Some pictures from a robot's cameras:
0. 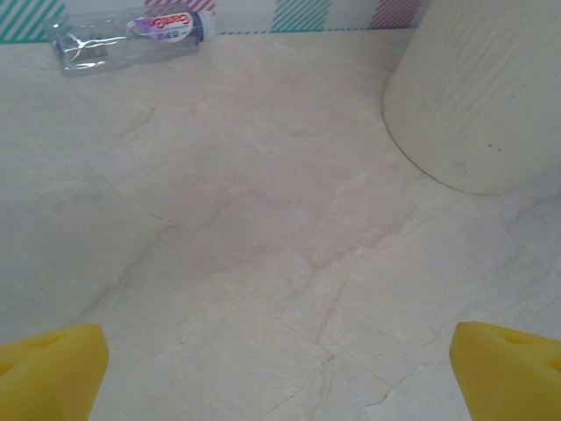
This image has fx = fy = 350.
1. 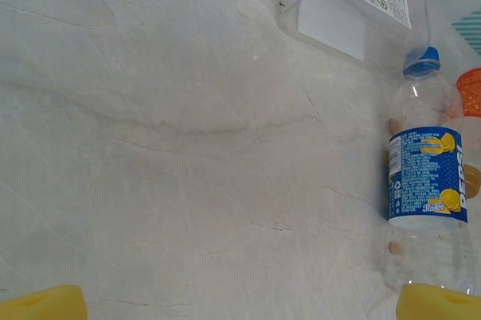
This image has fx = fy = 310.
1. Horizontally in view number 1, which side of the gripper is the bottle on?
Right.
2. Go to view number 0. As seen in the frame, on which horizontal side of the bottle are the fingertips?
Right.
